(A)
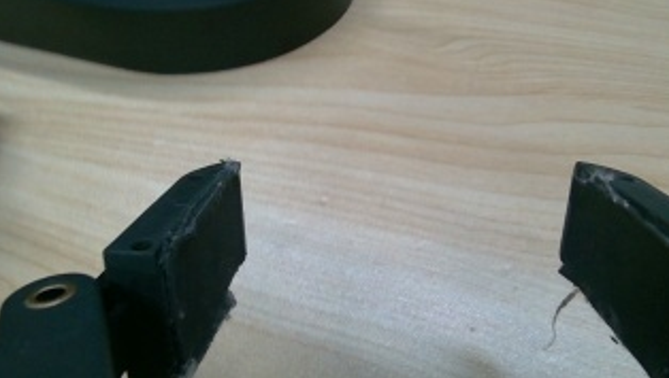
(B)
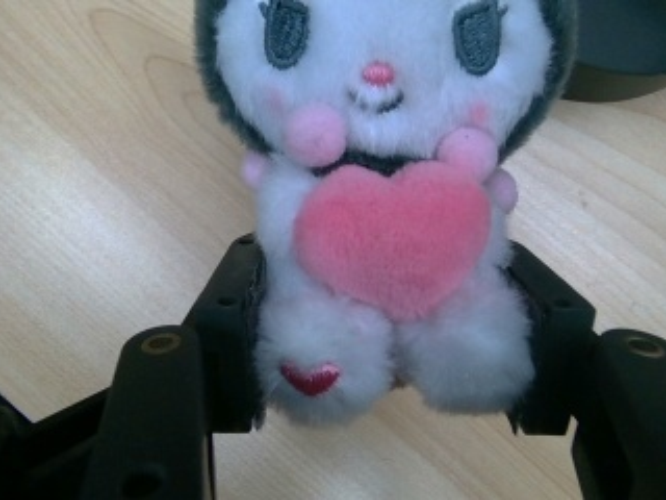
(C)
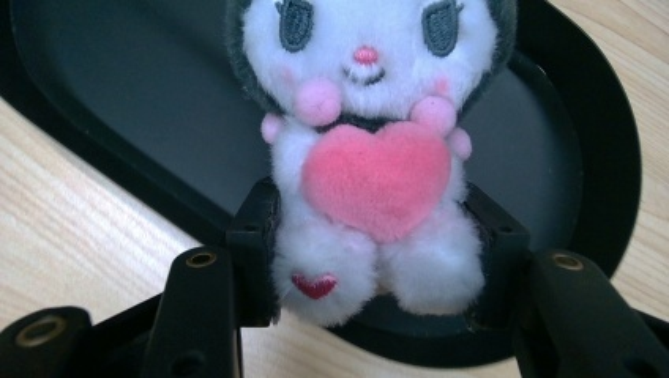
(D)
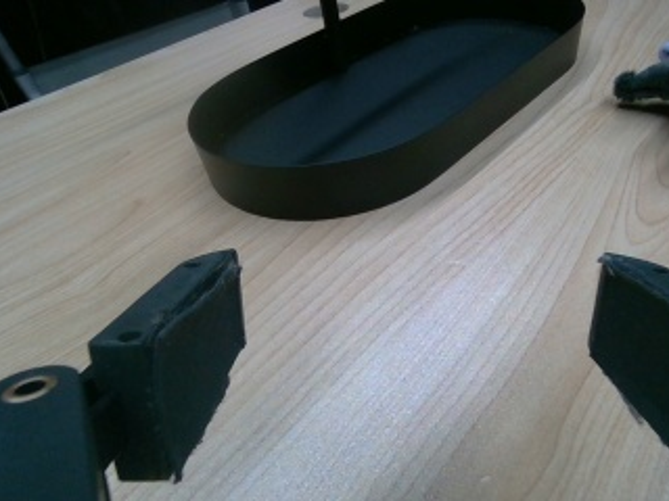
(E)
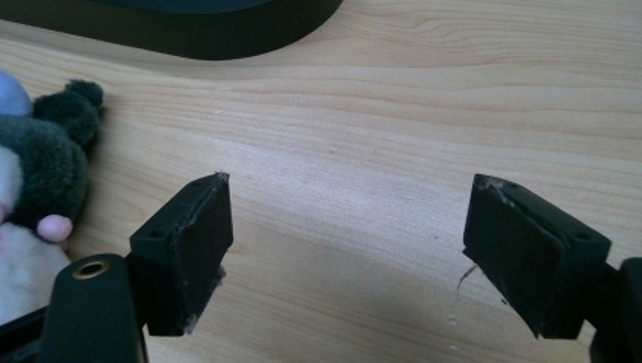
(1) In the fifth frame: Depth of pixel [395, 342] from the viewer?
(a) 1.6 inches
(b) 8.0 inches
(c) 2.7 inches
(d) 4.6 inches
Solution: d
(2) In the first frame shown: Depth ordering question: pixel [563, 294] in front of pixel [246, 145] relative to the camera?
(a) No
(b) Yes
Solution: b
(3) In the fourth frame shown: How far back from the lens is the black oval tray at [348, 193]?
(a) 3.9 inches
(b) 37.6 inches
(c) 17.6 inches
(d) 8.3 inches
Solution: d
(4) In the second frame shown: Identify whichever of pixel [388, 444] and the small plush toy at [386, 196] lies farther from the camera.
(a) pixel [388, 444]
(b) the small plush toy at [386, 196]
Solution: a
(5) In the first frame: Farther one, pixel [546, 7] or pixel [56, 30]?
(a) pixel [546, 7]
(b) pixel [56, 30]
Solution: a
